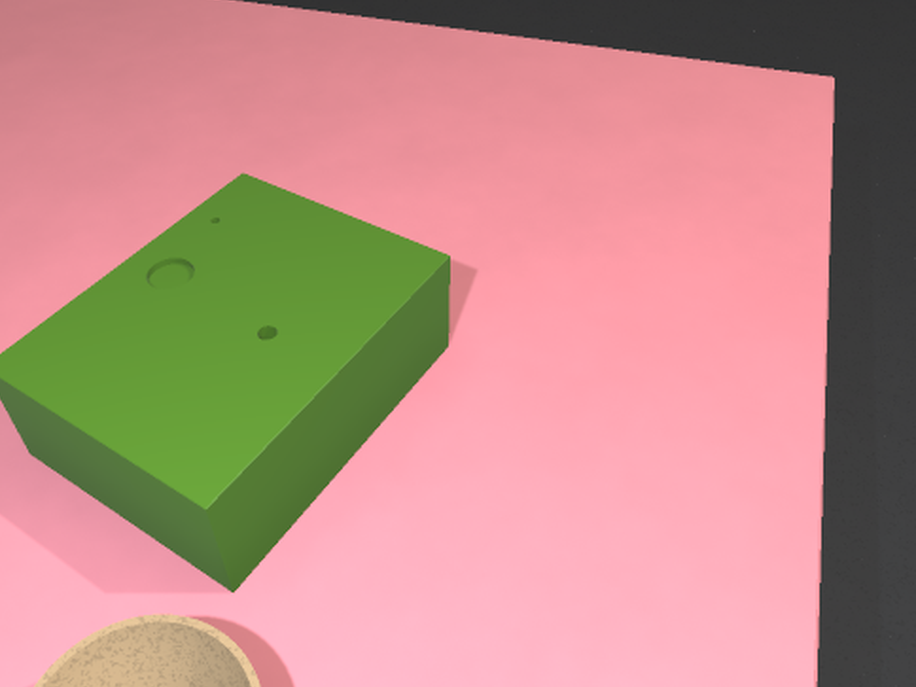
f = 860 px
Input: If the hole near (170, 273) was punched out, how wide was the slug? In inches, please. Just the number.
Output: 1.1
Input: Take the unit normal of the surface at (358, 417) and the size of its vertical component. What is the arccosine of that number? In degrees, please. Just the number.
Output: 90
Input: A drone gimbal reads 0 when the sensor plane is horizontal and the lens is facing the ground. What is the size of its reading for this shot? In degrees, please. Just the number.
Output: 44
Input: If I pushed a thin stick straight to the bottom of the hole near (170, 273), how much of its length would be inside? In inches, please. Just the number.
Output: 0.2
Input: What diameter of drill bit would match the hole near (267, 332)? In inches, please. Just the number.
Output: 0.4
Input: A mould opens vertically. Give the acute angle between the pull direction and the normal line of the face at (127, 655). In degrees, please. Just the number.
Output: 62
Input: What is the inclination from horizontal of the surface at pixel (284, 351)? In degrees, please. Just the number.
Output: 0
